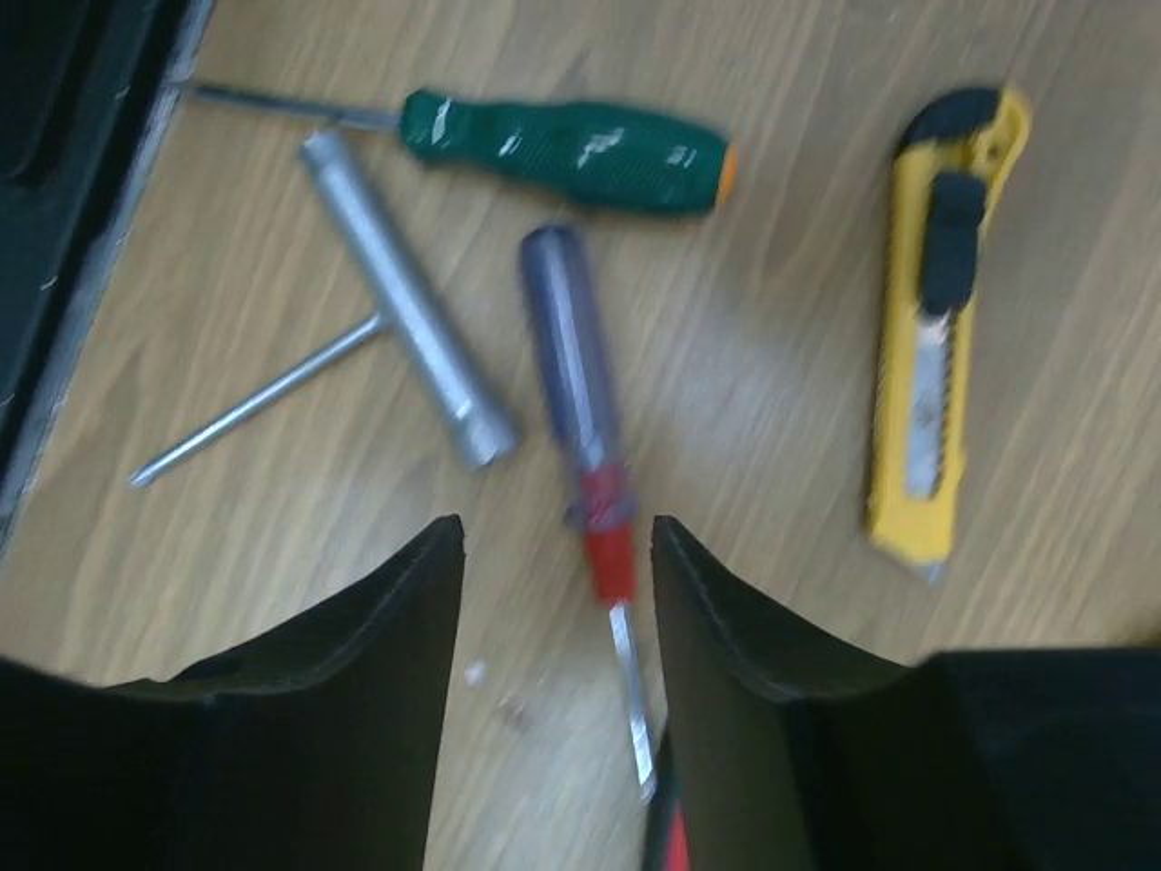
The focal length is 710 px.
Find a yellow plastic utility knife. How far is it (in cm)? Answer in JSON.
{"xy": [962, 146], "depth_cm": 19.0}
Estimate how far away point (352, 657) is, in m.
0.08
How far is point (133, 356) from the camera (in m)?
0.21
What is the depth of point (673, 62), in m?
0.20
